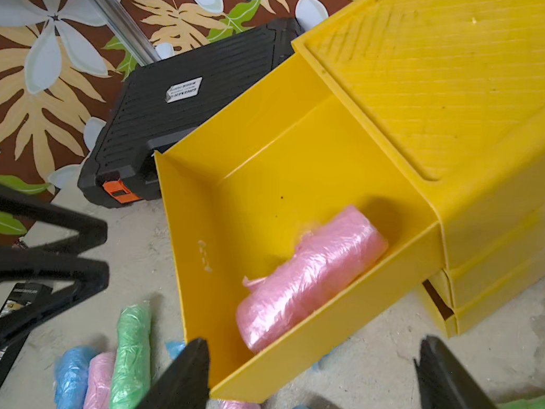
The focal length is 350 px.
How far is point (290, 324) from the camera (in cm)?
20.5
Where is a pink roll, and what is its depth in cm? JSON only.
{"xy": [342, 247], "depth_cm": 21.4}
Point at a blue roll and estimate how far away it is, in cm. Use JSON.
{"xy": [74, 363], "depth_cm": 41.6}
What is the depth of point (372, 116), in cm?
21.4
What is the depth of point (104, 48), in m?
0.80
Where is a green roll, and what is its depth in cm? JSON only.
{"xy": [130, 385], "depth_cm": 37.4}
